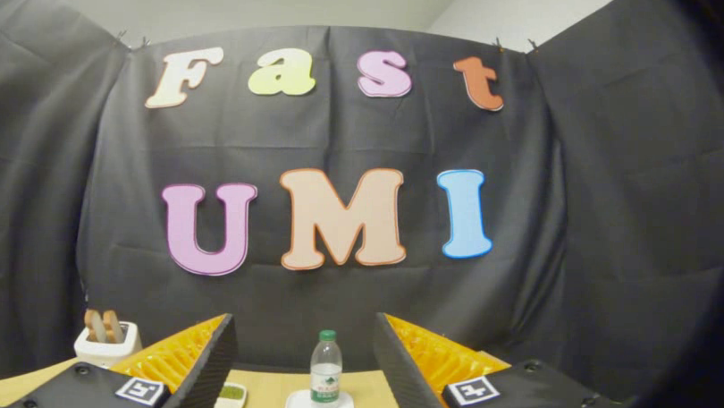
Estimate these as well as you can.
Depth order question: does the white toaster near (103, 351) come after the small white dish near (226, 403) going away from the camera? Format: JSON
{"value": false}
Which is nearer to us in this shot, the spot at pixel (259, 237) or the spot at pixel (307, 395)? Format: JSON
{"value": "spot at pixel (307, 395)"}
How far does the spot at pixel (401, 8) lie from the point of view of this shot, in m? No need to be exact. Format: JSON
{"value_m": 1.58}
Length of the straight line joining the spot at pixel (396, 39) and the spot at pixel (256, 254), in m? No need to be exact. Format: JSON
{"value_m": 1.04}
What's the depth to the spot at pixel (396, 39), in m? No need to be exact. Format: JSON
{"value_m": 1.00}
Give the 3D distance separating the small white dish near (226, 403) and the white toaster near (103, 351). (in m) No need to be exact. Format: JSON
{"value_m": 0.28}
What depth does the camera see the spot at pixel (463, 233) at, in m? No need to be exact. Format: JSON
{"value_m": 0.83}
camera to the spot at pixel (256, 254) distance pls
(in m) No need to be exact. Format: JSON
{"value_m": 0.73}
